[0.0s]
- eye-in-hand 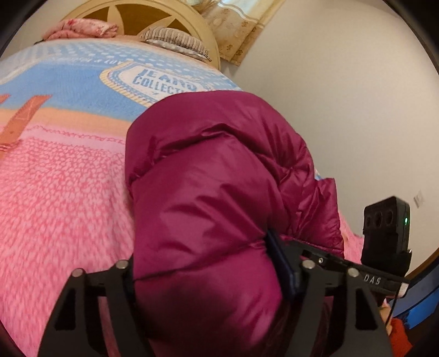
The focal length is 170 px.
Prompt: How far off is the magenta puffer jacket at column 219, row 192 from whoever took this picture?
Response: approx. 8.2 cm

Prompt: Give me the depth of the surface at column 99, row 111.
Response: approx. 18.9 cm

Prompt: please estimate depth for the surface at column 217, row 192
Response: approx. 8.2 cm

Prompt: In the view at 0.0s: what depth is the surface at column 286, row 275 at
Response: approx. 7.0 cm

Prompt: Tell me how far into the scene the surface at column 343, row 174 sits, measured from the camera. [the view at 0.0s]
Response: approx. 101.1 cm

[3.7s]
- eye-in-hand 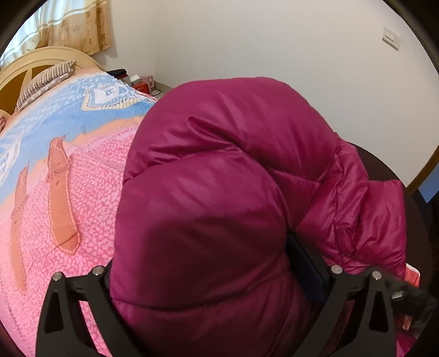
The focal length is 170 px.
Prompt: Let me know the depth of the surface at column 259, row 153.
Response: approx. 7.7 cm

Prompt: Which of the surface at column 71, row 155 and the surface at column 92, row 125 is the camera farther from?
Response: the surface at column 92, row 125

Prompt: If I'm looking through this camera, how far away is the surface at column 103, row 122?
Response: approx. 24.7 cm

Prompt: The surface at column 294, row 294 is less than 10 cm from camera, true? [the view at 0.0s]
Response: yes

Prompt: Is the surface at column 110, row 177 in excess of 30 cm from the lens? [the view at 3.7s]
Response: no

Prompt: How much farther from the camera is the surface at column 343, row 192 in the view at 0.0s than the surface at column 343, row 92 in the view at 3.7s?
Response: 47.0 cm

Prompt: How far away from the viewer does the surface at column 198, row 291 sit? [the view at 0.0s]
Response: approx. 6.1 cm

